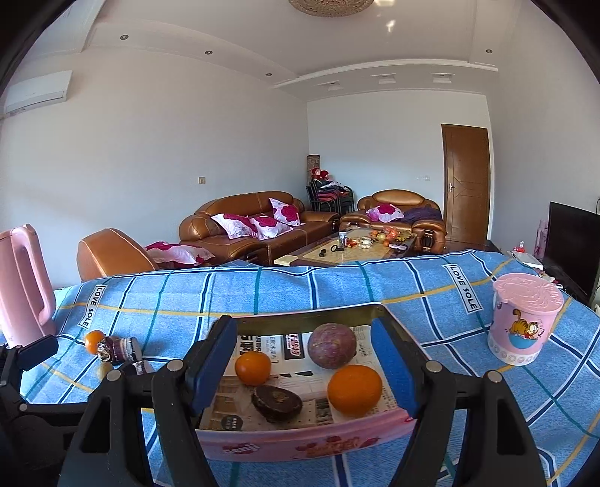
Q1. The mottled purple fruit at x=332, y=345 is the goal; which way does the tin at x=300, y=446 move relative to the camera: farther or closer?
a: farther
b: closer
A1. a: farther

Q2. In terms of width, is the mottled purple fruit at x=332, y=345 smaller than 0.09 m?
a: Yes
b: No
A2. a: Yes

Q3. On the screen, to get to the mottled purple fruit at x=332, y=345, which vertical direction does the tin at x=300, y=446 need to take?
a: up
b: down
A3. a: up

